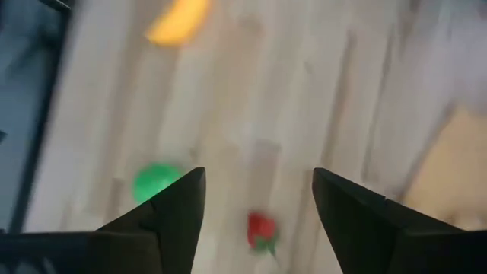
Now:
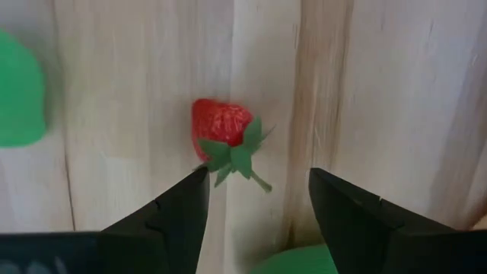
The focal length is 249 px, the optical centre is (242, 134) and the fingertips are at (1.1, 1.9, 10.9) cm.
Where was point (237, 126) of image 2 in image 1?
[270, 232]
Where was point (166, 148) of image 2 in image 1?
[230, 233]
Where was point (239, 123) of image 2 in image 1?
[271, 229]
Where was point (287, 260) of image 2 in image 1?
out of view
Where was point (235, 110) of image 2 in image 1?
[270, 224]
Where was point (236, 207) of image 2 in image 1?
out of view
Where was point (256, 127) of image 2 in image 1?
[278, 232]
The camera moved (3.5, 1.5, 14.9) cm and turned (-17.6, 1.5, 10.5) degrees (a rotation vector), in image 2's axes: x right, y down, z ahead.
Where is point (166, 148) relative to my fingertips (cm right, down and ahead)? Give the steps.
Match in image 1: (230, 233)
Lens distortion: small
With the camera's turn undone = (230, 233) rotated by (17.6, -1.5, -10.5) degrees = (235, 153)
Parallax in x = 235 - 166 = 69 px
Pixels from centre = 235 - 242 = -7 px
Depth = (focal length · move right - pixels from centre · move ahead) / parallax = (249 · 3.5 - (-7) · 14.9) / 69 = (871.5 - (-104.3)) / 69 = 975.8 / 69 = 14.1 cm
Right of the camera = (x - centre x) · depth / focal length = (166 - 242) · 14.1 / 249 = -4.3 cm
Down from the camera = (y - centre y) · depth / focal length = (148 - 134) · 14.1 / 249 = 0.8 cm
Offset = (right, down, depth) - fingertips = (-4.3, 0.8, 14.1) - (1.1, 1.9, 10.9) = (-5.4, -1.1, 3.2) cm
Between the fingers? no
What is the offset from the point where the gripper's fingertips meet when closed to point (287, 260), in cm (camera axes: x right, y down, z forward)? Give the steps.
Match in image 1: out of view, so can't triangulate
Depth by eye ≈ 13.0 cm
Right of the camera = (x - centre x) · depth / focal length = (287 - 242) · 13.0 / 249 = 2.3 cm
Down from the camera = (y - centre y) · depth / focal length = (260 - 134) · 13.0 / 249 = 6.6 cm
Offset = (right, down, depth) - fingertips = (2.3, 6.6, 13.0) - (1.1, 1.9, 10.9) = (1.2, 4.7, 2.1) cm
Between the fingers? no
